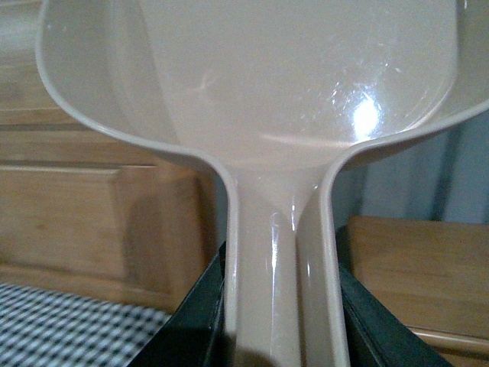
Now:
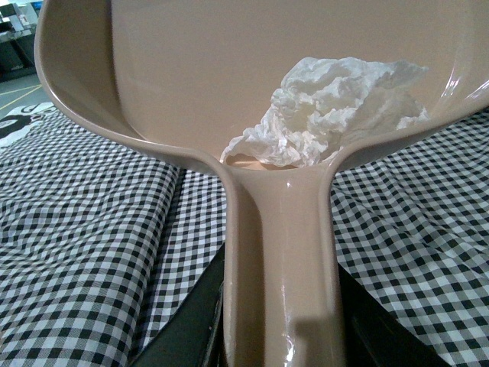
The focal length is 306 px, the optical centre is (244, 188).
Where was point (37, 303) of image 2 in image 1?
out of view
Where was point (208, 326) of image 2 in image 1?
on the gripper
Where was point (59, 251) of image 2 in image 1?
out of view
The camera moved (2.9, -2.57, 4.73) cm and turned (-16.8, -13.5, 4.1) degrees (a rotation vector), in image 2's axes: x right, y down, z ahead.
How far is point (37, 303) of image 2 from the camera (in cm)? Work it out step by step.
Same point in image 1: out of view, so can't triangulate
Depth by eye ≈ 36.5 cm
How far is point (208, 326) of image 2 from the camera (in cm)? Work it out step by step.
Same point in image 1: it moves with the camera, so can't triangulate
Depth by eye ≈ 6.3 cm
